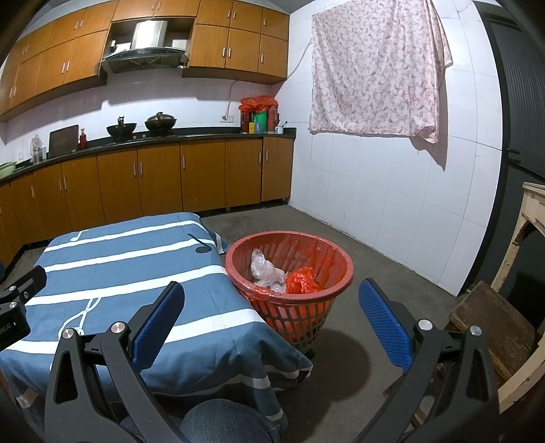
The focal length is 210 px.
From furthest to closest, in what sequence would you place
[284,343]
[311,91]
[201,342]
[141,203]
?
1. [311,91]
2. [141,203]
3. [284,343]
4. [201,342]

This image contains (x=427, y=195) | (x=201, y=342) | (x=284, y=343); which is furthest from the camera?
(x=427, y=195)

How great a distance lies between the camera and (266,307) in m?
0.36

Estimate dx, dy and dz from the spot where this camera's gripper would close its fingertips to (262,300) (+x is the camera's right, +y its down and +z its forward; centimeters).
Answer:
(-1.9, 9.8, 21.5)

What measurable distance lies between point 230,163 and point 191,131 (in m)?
0.71

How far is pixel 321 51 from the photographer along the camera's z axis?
58.76 inches

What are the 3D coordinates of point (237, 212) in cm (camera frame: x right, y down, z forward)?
(-36.0, -9.3, 213.7)

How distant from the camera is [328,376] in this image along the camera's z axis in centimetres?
59.6

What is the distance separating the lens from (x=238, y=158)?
191.5 cm

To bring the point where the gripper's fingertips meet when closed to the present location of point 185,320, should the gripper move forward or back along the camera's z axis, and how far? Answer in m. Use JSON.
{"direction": "forward", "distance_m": 0.142}

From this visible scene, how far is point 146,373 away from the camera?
0.18 meters

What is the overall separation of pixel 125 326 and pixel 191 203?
1.92 m

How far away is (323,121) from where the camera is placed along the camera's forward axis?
1.71 meters

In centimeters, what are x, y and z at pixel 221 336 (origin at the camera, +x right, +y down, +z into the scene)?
(-7.0, 15.9, 25.4)

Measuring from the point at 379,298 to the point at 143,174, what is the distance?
1.87 meters

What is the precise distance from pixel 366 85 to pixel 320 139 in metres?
0.70

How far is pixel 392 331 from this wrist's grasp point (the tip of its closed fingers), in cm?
7.8

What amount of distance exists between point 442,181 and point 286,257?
1.11 m

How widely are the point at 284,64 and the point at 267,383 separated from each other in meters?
2.67

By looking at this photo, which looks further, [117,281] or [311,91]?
[311,91]

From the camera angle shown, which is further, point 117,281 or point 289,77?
point 289,77

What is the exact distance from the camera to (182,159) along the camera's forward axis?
1.65m

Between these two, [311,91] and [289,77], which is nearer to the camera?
[311,91]

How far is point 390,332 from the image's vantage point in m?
0.07

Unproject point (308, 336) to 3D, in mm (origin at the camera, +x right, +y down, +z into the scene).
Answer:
(84, 266, 432)

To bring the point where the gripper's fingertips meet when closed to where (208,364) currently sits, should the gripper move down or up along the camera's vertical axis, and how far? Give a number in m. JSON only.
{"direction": "down", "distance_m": 0.152}

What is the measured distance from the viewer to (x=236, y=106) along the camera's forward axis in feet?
7.30
